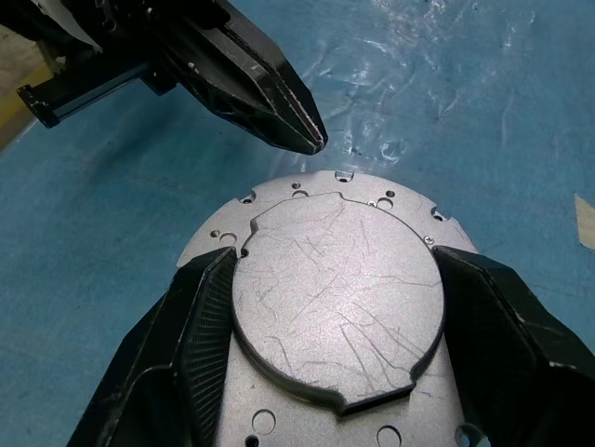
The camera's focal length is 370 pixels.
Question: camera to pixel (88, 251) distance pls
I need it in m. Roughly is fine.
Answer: Around 0.14 m

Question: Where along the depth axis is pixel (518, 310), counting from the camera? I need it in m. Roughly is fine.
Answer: Around 0.07 m

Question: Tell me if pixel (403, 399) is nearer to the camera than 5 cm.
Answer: No

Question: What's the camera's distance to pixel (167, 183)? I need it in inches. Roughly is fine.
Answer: Around 6 in

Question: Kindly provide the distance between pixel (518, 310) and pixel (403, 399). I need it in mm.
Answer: Around 29 mm

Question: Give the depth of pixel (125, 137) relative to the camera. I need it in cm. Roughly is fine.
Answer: Around 18 cm

